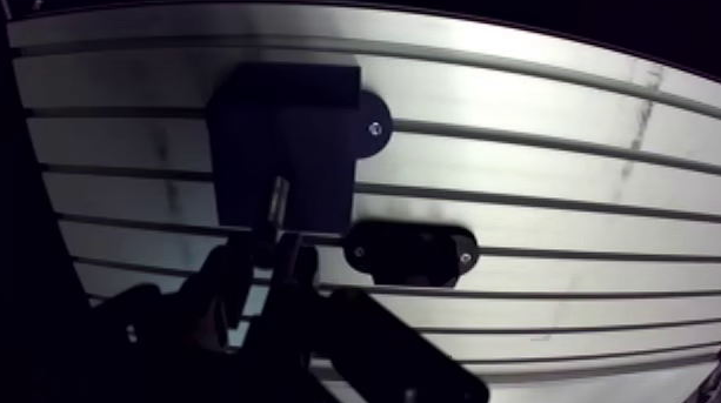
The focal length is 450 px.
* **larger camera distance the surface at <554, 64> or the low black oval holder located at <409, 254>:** low black oval holder located at <409, 254>
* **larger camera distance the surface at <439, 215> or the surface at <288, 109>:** surface at <439, 215>
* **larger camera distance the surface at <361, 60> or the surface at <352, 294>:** surface at <361, 60>
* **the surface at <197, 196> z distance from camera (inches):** 12.6
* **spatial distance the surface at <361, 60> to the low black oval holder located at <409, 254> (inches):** 5.7
